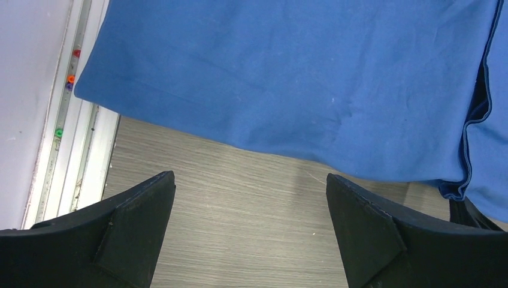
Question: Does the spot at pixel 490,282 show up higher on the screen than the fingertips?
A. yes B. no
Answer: B

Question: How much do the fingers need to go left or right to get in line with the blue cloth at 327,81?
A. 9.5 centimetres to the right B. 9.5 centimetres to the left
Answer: A

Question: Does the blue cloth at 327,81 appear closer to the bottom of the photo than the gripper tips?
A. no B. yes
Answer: A

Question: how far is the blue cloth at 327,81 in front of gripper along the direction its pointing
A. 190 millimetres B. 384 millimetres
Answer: A

